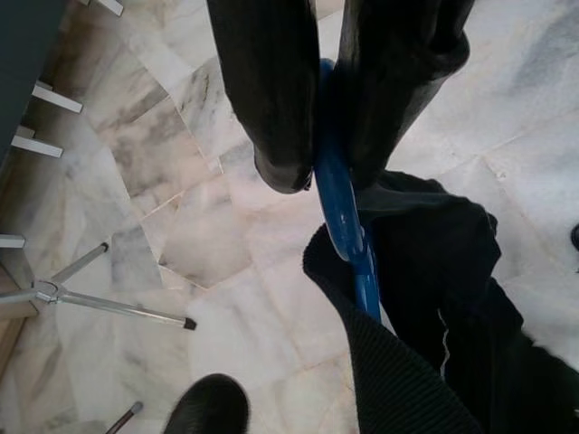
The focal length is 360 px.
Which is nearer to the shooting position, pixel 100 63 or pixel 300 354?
pixel 300 354

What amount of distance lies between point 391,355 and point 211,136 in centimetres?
91.8

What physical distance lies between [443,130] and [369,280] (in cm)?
67.6

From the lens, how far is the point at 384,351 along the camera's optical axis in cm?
8.2

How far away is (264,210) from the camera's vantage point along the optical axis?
85.2 centimetres

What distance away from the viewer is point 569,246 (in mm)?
587

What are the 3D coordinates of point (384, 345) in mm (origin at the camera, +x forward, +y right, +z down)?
(82, 22, 28)

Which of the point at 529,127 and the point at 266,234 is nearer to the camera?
the point at 529,127

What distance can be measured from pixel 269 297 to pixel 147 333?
0.38 meters

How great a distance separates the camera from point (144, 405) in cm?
94.5

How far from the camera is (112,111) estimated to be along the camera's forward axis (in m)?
1.09

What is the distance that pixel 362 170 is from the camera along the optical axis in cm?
8.0

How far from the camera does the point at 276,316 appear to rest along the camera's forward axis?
0.81 metres

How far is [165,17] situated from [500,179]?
98.9 cm

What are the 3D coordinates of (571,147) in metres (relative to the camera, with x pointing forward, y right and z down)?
(0.602, 0.482, -0.128)

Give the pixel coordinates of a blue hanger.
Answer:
(339, 208)

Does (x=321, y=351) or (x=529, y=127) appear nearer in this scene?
(x=529, y=127)

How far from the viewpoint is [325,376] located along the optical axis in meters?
0.76
